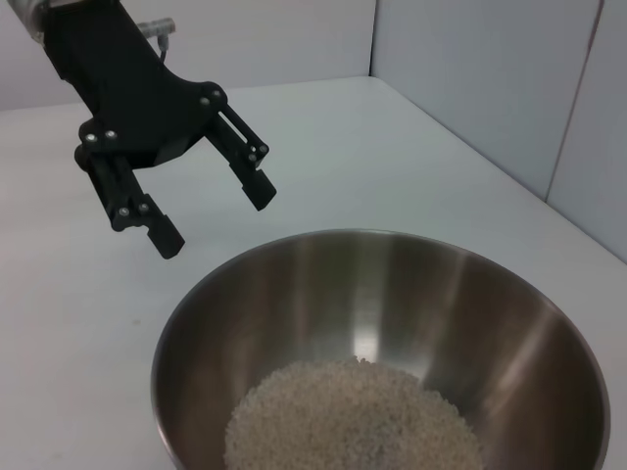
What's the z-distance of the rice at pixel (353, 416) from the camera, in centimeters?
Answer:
35.6
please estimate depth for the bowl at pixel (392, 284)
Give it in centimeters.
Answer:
39.9
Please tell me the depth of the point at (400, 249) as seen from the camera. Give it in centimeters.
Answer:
39.5
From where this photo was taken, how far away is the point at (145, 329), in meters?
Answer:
0.435
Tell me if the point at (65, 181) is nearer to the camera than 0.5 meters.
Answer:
No
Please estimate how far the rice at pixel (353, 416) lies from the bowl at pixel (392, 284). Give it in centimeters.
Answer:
9.1
